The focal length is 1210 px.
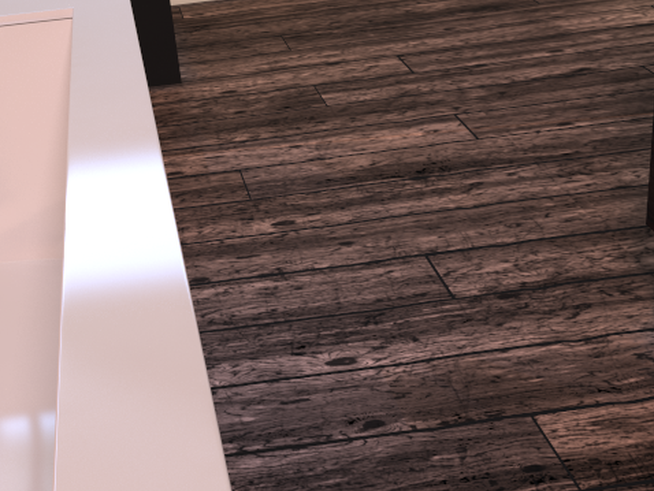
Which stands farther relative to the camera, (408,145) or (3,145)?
(408,145)

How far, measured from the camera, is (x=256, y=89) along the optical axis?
11.9 feet

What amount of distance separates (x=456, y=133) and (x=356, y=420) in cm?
137

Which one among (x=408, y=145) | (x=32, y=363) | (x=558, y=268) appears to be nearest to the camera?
(x=32, y=363)

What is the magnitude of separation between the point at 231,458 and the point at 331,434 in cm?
17

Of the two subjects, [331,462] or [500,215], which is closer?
[331,462]

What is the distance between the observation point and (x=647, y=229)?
8.35 feet

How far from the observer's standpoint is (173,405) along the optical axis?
752 mm

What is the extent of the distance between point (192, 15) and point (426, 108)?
1530mm

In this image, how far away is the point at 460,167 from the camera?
9.62ft

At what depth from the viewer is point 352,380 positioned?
2.06m

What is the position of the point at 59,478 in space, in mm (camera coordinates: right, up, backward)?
(-154, -134, -686)

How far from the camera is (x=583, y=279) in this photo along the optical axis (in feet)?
7.72

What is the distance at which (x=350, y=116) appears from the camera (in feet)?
11.0

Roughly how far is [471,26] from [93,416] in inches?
139

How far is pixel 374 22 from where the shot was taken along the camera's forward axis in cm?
427

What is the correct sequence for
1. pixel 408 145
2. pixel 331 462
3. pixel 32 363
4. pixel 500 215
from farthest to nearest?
pixel 408 145 → pixel 500 215 → pixel 331 462 → pixel 32 363

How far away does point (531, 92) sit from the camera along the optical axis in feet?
11.2

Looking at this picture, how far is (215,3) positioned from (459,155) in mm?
2018

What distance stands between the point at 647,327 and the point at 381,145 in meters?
1.11

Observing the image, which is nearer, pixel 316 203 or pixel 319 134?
pixel 316 203

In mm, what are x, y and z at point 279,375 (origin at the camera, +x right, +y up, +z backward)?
(-82, -224, -2088)

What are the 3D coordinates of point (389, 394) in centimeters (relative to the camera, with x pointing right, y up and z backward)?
(10, -25, -201)
